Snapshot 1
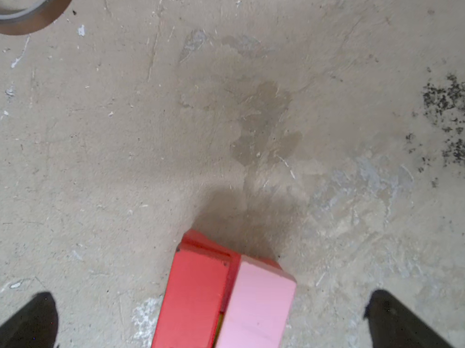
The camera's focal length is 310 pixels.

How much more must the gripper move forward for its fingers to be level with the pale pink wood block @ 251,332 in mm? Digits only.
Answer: 35
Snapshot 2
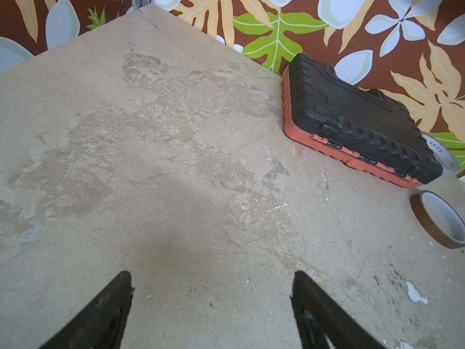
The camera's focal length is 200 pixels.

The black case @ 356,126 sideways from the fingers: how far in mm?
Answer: 224 to the right
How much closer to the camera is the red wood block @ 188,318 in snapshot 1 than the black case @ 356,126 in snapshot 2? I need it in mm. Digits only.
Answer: 140
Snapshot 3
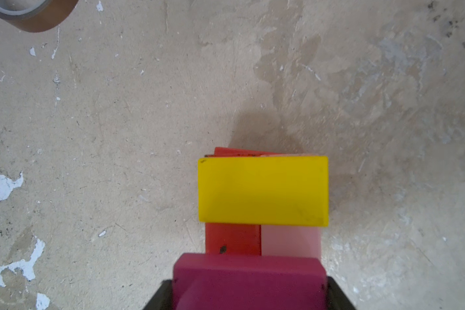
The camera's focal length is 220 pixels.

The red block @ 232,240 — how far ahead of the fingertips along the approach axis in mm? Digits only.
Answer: 25
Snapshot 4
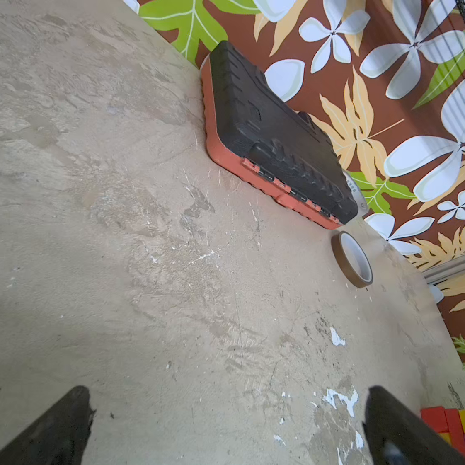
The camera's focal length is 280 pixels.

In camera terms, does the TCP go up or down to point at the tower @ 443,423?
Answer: down
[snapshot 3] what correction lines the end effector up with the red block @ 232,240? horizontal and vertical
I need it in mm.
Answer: 4 to the left / 5 up
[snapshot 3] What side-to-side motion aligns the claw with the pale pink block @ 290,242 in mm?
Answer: 24 to the right
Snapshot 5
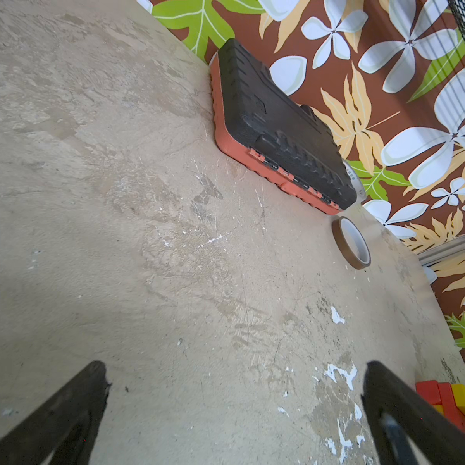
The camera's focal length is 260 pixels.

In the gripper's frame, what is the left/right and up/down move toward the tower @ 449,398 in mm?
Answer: 298 to the right / 268 down
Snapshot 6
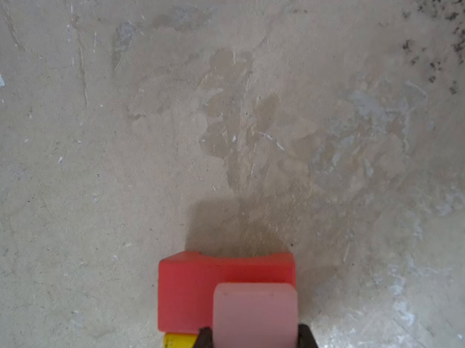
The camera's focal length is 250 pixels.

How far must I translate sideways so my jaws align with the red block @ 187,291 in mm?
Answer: 26 to the left
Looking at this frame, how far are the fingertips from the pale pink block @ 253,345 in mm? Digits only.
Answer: 14
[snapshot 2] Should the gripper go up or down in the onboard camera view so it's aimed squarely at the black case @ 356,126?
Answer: up
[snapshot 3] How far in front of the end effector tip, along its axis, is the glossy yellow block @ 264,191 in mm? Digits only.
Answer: 21
